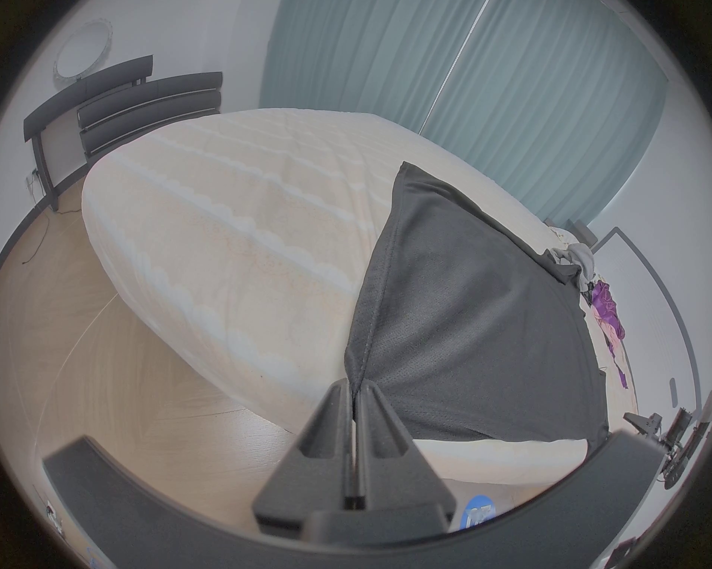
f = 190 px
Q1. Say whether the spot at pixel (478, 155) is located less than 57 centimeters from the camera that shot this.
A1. No.

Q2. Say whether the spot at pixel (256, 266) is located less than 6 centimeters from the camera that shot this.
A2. No.

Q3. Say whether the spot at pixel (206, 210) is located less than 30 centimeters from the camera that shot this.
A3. Yes.

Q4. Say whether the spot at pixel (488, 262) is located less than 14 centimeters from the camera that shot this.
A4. No.

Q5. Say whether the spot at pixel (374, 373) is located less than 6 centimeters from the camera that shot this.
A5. No.

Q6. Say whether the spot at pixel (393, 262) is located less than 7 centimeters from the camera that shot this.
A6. No.

